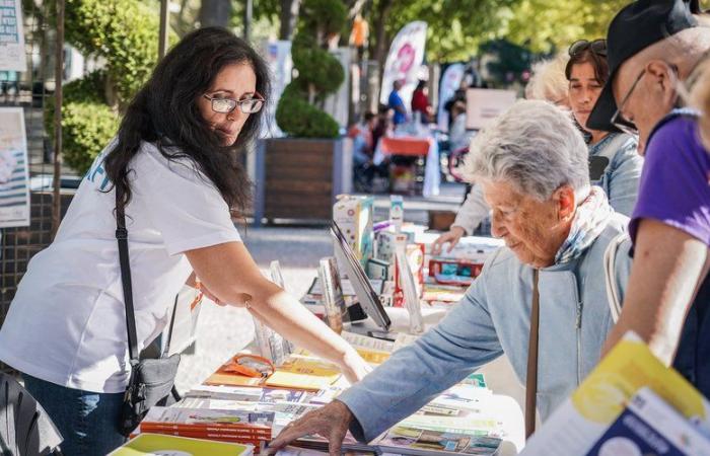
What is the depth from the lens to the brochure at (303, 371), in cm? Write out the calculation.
Opposite edges: (275, 370), (340, 376)
True size across the line of sight ≈ 21.5 cm
Size in pixels = √((340 − 275)² + (376 − 370)²) = 65 px
Focal length ≈ 970 px
Distance = focal length × true size / size in pixels = 970 × 21.5 / 65 = 320.8 cm
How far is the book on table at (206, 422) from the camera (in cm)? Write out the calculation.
Opposite edges: (141, 422), (272, 430)
True size across the line of sight ≈ 31.8 cm
Size in pixels = √((272 − 141)² + (430 − 422)²) = 131 px
Distance = focal length × true size / size in pixels = 970 × 31.8 / 131 = 235.5 cm
